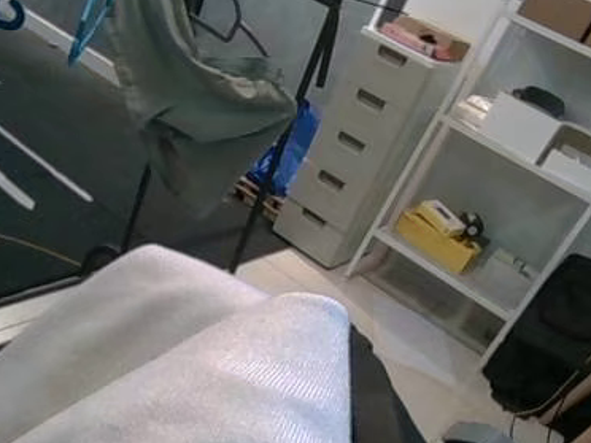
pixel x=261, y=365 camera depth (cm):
7.2
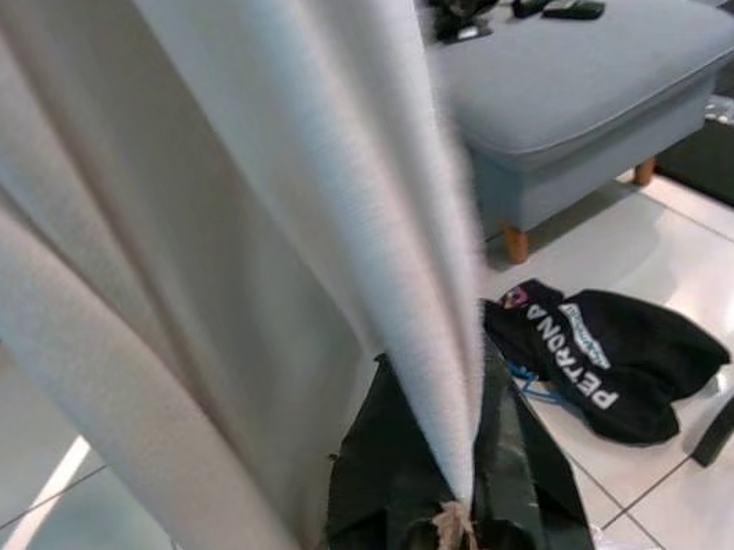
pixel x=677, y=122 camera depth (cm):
95.6
